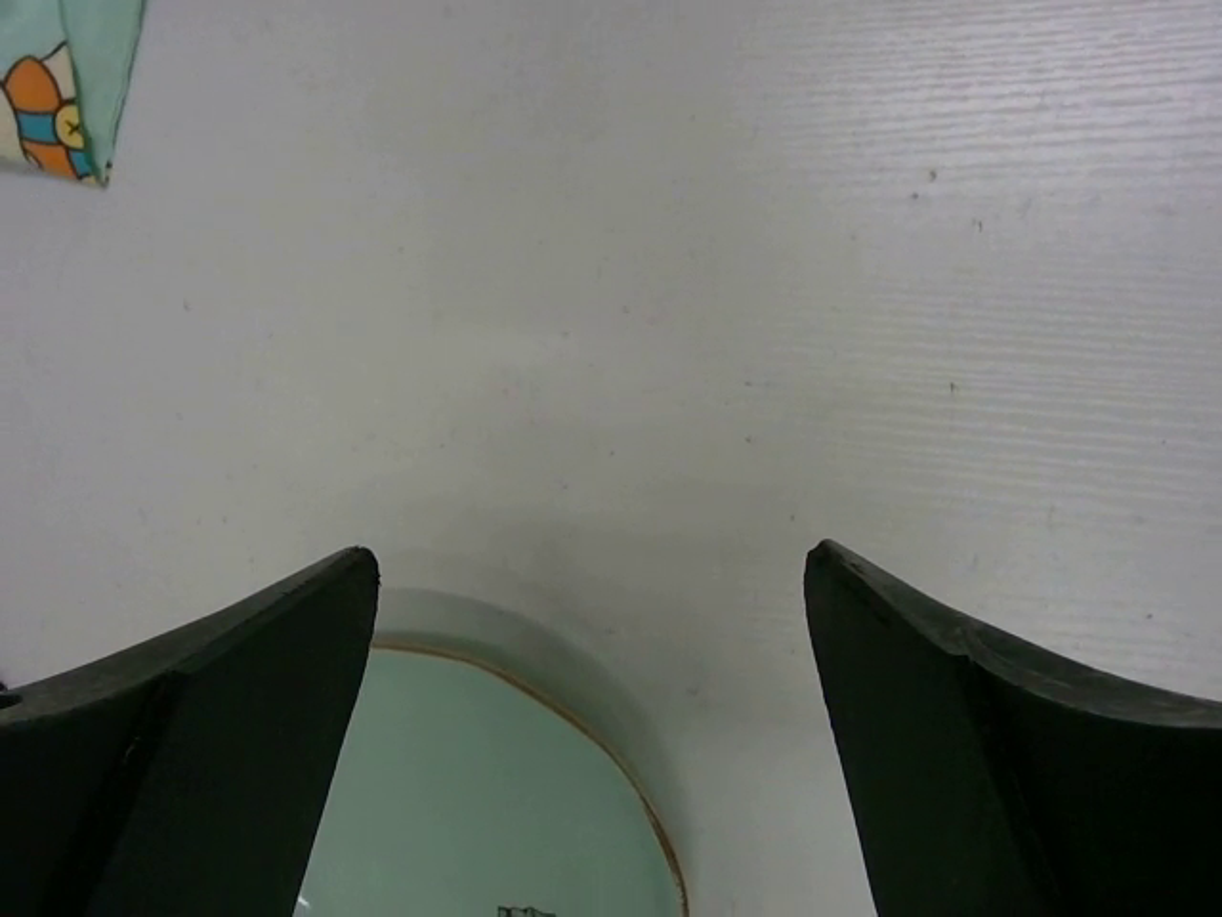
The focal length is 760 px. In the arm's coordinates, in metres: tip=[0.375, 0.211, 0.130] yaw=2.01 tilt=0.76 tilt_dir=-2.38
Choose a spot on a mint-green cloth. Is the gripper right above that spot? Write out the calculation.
Mint-green cloth: pixel (65, 48)
Where the gripper would land: (688, 475)
Error right in the image ≈ -0.222 m
Error up in the image ≈ 0.148 m
Image right, in the arm's axes = (cos(yaw), sin(yaw)) = (cos(2.01), sin(2.01)) = (-0.425, 0.905)
Image up, in the arm's axes = (-sin(yaw), cos(yaw)) = (-0.905, -0.425)
Move = error right * image right + error up * image up = -0.222 * (-0.425, 0.905) + 0.148 * (-0.905, -0.425) = (-0.040, -0.264) m
Goal = tip + move = (0.375, 0.211) + (-0.040, -0.264) = (0.335, -0.053) m
Length of the move = sqrt((-0.040)^2 + (-0.264)^2) = 0.267 m
Lined up (within 0.02 m)? 0.267 >= 0.02, so no
